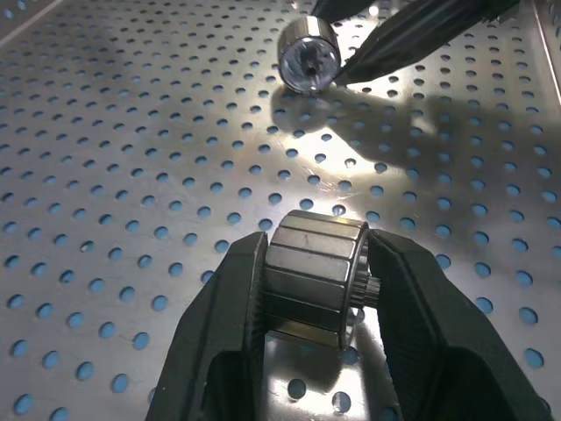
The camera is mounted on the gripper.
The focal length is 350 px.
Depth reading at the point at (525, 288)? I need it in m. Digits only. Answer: 0.123
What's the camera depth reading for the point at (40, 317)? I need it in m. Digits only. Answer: 0.127
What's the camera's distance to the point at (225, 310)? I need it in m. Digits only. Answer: 0.070
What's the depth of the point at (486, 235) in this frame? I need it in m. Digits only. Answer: 0.137
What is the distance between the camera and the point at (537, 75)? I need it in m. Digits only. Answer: 0.195
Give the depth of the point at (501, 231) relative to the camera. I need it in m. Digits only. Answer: 0.137
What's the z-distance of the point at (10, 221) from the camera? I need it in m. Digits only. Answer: 0.156
